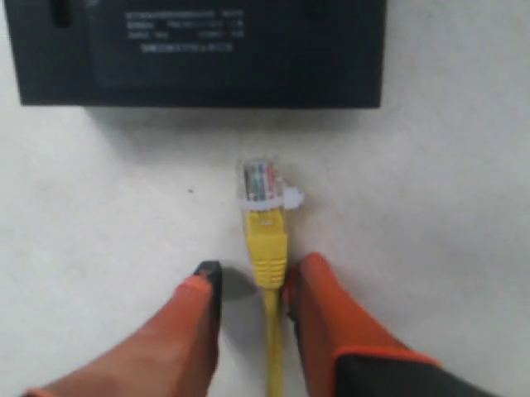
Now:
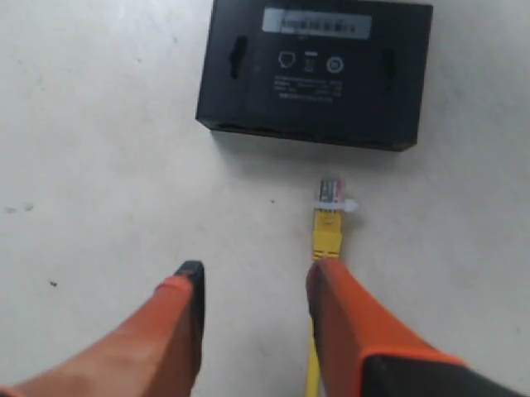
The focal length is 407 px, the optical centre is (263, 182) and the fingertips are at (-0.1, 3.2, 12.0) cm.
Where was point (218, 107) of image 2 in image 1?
[51, 82]
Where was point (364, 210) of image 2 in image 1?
[317, 188]
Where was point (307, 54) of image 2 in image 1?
out of view
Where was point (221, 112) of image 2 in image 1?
[59, 91]
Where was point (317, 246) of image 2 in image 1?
[256, 255]
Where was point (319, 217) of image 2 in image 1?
[251, 220]
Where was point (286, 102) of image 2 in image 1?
[156, 59]
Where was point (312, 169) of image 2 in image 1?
[236, 139]
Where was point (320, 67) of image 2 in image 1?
out of view
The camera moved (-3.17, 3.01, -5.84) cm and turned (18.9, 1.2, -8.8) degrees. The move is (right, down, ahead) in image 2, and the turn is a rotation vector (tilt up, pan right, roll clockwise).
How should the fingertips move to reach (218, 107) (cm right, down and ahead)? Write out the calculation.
Same point in image 1: (51, 82)
Lens distortion: small
Corrected for the turn = (51, 82) rotated by (-18.9, -1.2, 8.8) degrees = (55, 187)
Shift in x = 55 − 218 = -163 px
Pixels from centre = 55 − 263 = -208 px
Depth = (focal length × move right − pixels from centre × move ahead) ÷ shift = (407 × (-3.17) − (-208) × (-5.84)) ÷ (-163) = (-1290.19 − 1214.72) ÷ (-163) = -2504.91 ÷ (-163) = 15.4 cm
Right of the camera = (x − centre x) × depth ÷ focal length = (218 − 263) × 15.4 ÷ 407 = -1.7 cm
Down from the camera = (y − centre y) × depth ÷ focal length = (107 − 182) × 15.4 ÷ 407 = -2.8 cm
Offset = (right, down, depth) − fingertips = (-1.7, -2.8, 15.4) − (-0.1, 3.2, 12.0) = (-1.6, -6.0, 3.4) cm
Is that point where the fingertips would close? no
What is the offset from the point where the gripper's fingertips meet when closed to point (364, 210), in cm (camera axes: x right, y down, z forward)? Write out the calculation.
Same point in image 1: (317, 188)
Lens distortion: small
Corrected for the turn = (317, 188) rotated by (-18.9, -1.2, 8.8) degrees = (299, 336)
Shift in y = 336 − 210 = 126 px
Pixels from centre = 336 − 182 = 154 px
Depth = (focal length × move down − pixels from centre × move ahead) ÷ shift = (407 × 3.01 − 154 × (-5.84)) ÷ 126 = (1225.07 − (-899.36)) ÷ 126 = 2124.43 ÷ 126 = 16.9 cm
Right of the camera = (x − centre x) × depth ÷ focal length = (364 − 263) × 16.9 ÷ 407 = 4.2 cm
Down from the camera = (y − centre y) × depth ÷ focal length = (210 − 182) × 16.9 ÷ 407 = 1.2 cm
Offset = (right, down, depth) − fingertips = (4.2, 1.2, 16.9) − (-0.1, 3.2, 12.0) = (4.3, -2.0, 4.9) cm
Is that point where the fingertips would close? no
